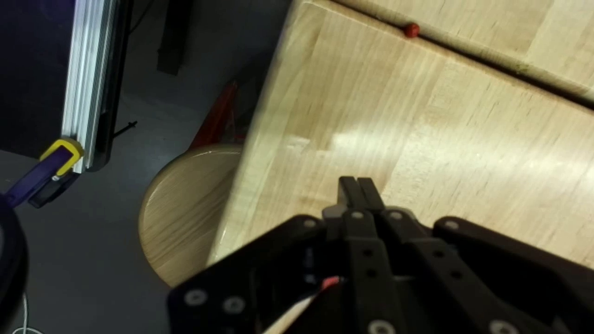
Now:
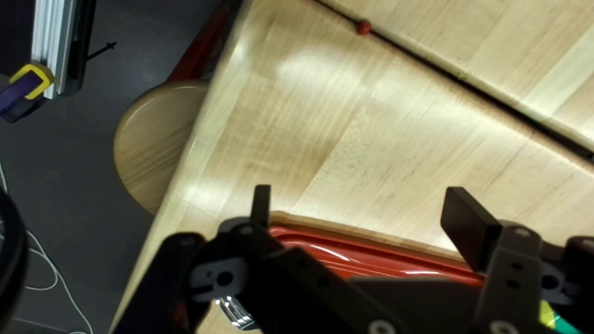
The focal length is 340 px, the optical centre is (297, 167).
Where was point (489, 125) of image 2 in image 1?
[562, 118]
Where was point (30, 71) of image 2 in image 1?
[61, 146]
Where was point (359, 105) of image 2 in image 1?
[417, 115]
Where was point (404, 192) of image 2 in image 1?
[479, 208]
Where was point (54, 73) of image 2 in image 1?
[83, 146]
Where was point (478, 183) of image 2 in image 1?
[561, 187]
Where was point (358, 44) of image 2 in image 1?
[407, 49]
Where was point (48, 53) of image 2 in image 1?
[78, 127]
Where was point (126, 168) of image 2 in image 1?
[152, 244]
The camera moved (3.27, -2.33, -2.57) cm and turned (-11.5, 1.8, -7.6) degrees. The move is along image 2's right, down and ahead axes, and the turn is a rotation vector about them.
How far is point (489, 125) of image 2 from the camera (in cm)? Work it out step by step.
Match in image 1: (562, 118)
Lens distortion: small
With the camera's turn undone = (562, 118) rotated by (11.5, -1.8, 7.6) degrees = (564, 84)
Parallax in x = 564 − 489 = 75 px
Pixels from centre = 564 − 297 = 267 px
Depth = (focal length × move right − pixels from centre × move ahead) ÷ parallax = (340 × 3.27 − 267 × (-2.57)) ÷ 75 = (1111.8 − (-686.19)) ÷ 75 = 1797.99 ÷ 75 = 24.0 cm
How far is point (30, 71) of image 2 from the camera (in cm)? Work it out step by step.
Match in image 1: (61, 146)
Lens distortion: small
With the camera's turn undone = (61, 146) rotated by (11.5, -1.8, 7.6) degrees = (44, 40)
Parallax in y = 40 − 71 = -31 px
Pixels from centre = 40 − 167 = -127 px
Depth = (focal length × move down − pixels from centre × move ahead) ÷ parallax = (340 × (-2.33) − (-127) × (-2.57)) ÷ (-31) = (-792.2 − 326.39) ÷ (-31) = -1118.59 ÷ (-31) = 36.1 cm
